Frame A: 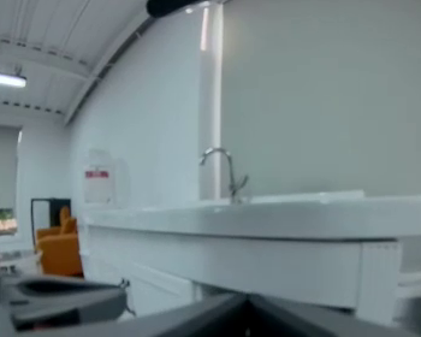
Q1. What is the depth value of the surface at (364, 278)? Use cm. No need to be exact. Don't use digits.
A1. fourteen centimetres

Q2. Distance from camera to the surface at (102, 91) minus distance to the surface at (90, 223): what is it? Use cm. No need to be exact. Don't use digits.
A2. one hundred seventy-two centimetres

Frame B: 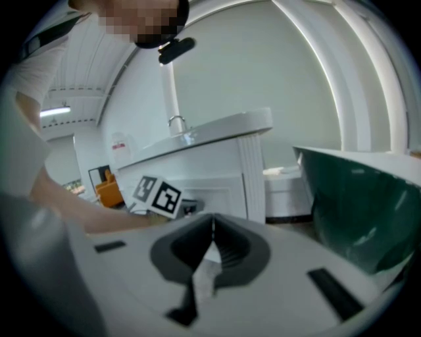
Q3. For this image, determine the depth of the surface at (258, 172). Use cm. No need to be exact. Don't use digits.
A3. twenty-three centimetres

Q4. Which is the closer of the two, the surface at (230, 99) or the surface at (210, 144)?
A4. the surface at (210, 144)

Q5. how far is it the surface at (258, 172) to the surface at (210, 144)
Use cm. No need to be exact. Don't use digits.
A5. fourteen centimetres

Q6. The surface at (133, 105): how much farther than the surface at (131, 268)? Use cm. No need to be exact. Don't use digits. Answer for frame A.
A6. one hundred twelve centimetres

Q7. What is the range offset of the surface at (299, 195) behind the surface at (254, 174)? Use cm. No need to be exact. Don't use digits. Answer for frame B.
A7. thirty-six centimetres

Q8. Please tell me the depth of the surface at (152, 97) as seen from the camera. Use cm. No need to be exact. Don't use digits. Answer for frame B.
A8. eighty-seven centimetres

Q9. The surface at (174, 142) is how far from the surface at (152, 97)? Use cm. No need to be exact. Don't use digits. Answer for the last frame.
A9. one hundred seven centimetres

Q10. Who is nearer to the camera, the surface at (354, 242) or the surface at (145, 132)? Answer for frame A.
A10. the surface at (354, 242)

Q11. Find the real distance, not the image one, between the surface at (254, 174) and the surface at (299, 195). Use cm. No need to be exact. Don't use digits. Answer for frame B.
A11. sixty-nine centimetres

